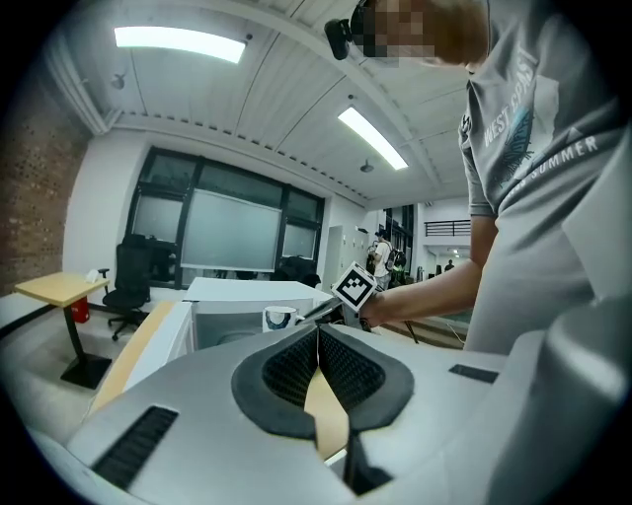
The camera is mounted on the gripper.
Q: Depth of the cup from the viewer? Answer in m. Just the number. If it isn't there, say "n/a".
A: 0.28
